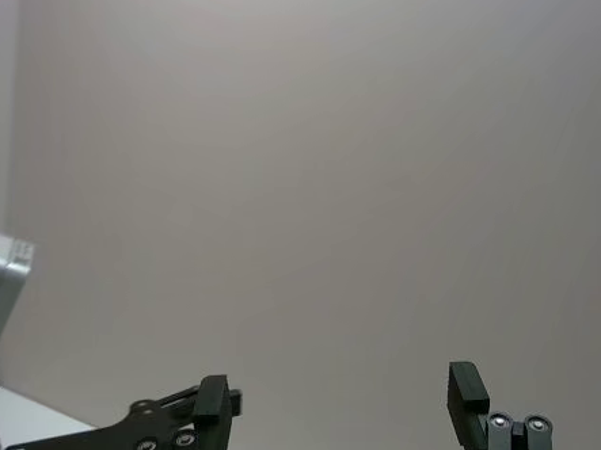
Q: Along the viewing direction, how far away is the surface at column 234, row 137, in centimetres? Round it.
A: 63 centimetres, roughly.
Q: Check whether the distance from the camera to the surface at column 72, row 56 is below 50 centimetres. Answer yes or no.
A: No
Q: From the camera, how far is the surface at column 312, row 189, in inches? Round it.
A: It's 22 inches away.
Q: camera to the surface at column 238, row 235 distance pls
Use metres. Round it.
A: Around 0.62 metres.
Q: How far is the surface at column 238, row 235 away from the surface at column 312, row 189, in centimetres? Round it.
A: I'd say 12 centimetres.
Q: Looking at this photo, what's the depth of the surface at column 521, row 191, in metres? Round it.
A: About 0.43 metres from the camera.
